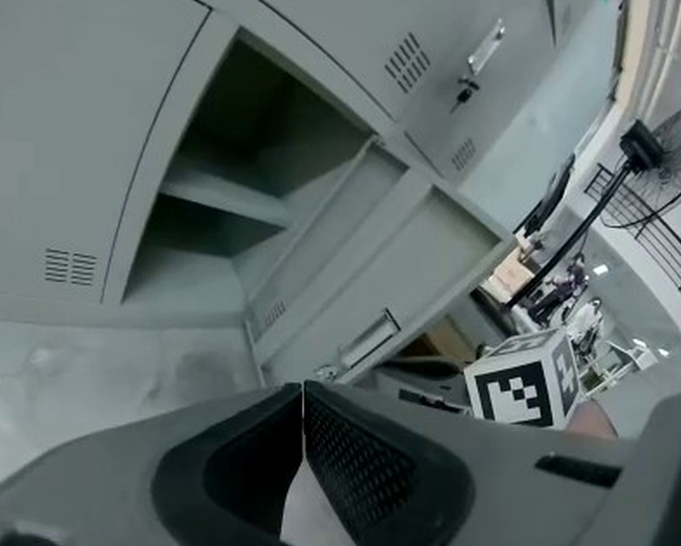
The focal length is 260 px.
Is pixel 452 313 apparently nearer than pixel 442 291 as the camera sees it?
No

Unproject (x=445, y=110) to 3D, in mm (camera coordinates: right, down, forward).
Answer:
(186, -270, 396)

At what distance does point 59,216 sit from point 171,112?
17.6 cm

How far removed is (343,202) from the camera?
0.395 metres

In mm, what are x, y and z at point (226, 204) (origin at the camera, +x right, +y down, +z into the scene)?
(-173, -106, 370)

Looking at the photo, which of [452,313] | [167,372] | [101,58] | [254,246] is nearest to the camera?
[101,58]

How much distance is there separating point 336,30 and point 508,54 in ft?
1.251

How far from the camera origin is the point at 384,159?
1.159 feet

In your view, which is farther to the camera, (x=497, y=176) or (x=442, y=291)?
(x=497, y=176)

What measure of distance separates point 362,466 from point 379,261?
0.872ft

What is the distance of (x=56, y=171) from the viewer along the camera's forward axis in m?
0.159

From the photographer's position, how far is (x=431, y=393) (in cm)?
23.1

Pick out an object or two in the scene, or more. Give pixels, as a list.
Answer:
- black standing fan (667, 143)

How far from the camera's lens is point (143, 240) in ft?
1.410

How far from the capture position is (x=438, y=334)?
0.768m

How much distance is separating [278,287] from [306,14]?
40.5cm

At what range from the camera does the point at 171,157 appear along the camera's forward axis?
22.8cm

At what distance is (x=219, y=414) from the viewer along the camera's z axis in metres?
0.072
